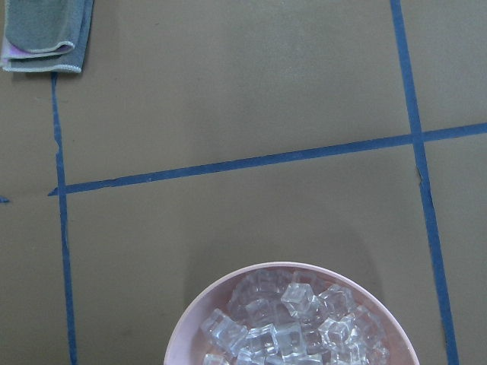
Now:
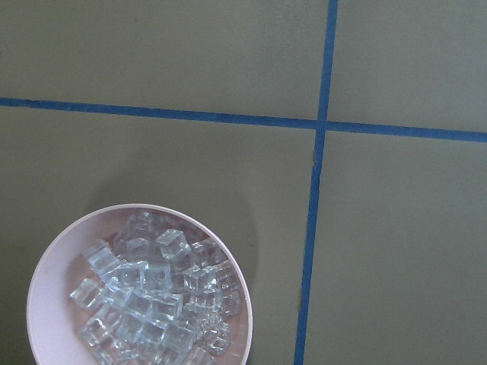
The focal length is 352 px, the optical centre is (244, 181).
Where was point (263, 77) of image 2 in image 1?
[341, 103]
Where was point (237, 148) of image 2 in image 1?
[332, 182]
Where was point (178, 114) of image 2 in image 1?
[261, 160]
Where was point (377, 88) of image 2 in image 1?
[469, 86]
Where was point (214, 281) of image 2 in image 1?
[353, 333]
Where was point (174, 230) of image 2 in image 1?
[296, 284]
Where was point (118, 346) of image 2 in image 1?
out of view
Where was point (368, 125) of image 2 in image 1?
[470, 126]
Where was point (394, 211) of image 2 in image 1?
out of view
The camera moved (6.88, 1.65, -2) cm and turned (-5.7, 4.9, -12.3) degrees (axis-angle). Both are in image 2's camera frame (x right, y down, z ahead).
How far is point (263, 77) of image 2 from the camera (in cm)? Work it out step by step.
In image 1: (341, 103)
Lens distortion: small
Corrected for the turn = (341, 103) rotated by (5.7, -4.9, 12.3) degrees = (329, 87)
Shift in x = 329 − 263 = 66 px
Pixels from centre = 329 − 244 = 85 px
Depth = (focal length × move right − pixels from centre × move ahead) ÷ shift = (352 × 6.88 − 85 × (-2)) ÷ 66 = (2421.76 − (-170)) ÷ 66 = 2591.76 ÷ 66 = 39.3 cm
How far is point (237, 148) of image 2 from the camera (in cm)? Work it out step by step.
In image 1: (332, 182)
Lens distortion: small
Corrected for the turn = (332, 182) rotated by (5.7, -4.9, 12.3) degrees = (302, 163)
Shift in x = 302 − 237 = 65 px
Pixels from centre = 302 − 244 = 58 px
Depth = (focal length × move right − pixels from centre × move ahead) ÷ shift = (352 × 6.88 − 58 × (-2)) ÷ 65 = (2421.76 − (-116)) ÷ 65 = 2537.76 ÷ 65 = 39.0 cm
